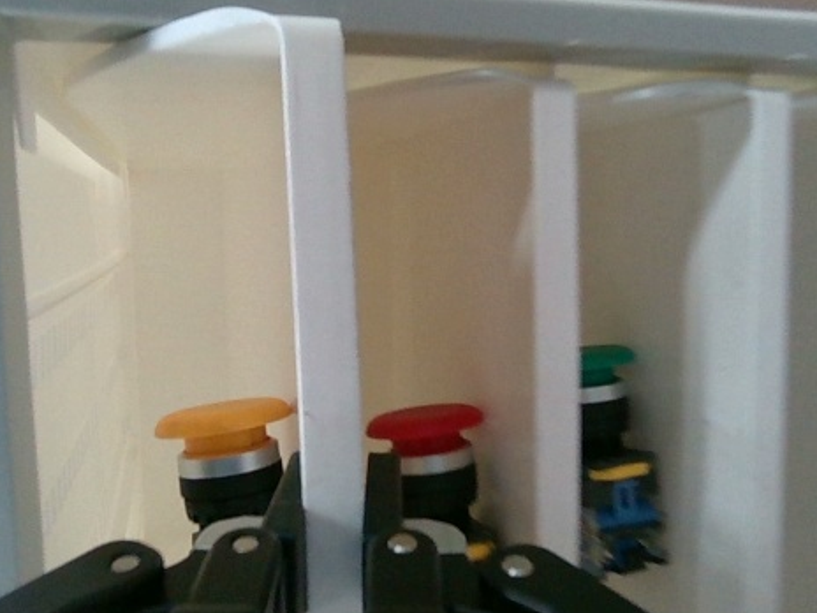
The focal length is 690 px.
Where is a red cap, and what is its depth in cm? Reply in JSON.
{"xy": [425, 428], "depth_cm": 21.5}
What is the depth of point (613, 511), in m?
0.238
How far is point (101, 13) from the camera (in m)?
0.135
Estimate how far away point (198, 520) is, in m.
0.186
